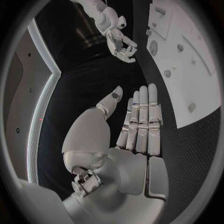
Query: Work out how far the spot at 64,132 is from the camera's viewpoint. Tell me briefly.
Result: The spot at 64,132 is at a depth of 0.74 m.
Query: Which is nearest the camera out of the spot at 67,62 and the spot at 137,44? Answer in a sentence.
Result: Of the two, the spot at 67,62 and the spot at 137,44, the one nearest the camera is the spot at 137,44.
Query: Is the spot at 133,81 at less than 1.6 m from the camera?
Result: yes
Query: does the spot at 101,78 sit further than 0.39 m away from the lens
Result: yes
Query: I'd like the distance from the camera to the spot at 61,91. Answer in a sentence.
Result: From the look of it, the spot at 61,91 is 1.08 m from the camera.
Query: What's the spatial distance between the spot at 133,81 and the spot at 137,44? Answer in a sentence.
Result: As the crow flies, the spot at 133,81 to the spot at 137,44 is 0.43 m.
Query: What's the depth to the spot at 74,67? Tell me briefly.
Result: The spot at 74,67 is at a depth of 1.32 m.
